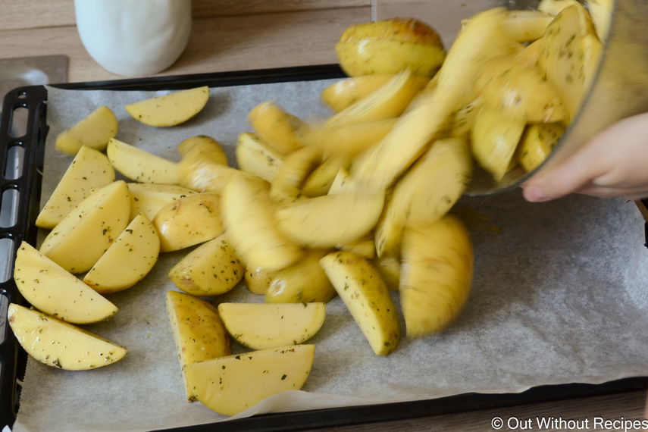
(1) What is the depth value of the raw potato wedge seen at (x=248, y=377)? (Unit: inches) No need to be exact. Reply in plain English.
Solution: In camera coordinates, the raw potato wedge seen at (x=248, y=377) has a depth of 28 in.
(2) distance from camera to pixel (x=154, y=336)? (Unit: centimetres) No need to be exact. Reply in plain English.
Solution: The camera is separated from pixel (x=154, y=336) by 77 cm.
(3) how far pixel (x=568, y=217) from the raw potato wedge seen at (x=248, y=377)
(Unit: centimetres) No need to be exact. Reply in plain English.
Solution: Measured in 3D, the distance from pixel (x=568, y=217) to the raw potato wedge seen at (x=248, y=377) is 29 cm.
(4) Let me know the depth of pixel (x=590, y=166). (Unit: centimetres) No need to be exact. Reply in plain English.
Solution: Seen from the camera, pixel (x=590, y=166) lies at a depth of 63 cm.
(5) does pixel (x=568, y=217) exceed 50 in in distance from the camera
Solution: no
